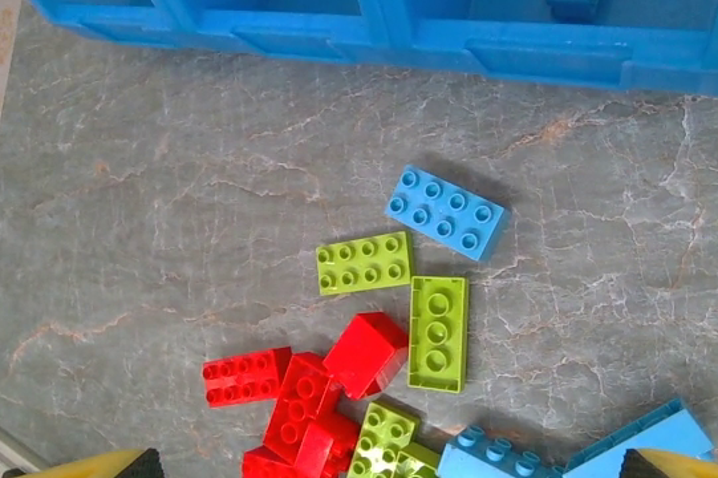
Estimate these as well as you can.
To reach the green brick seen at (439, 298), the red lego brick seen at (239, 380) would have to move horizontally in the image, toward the right.
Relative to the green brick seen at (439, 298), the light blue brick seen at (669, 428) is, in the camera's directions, 9.3 cm to the right, 5.4 cm down and 7.4 cm back.
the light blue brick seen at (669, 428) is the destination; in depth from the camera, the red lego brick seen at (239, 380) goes closer
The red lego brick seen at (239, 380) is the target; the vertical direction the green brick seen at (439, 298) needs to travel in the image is down.
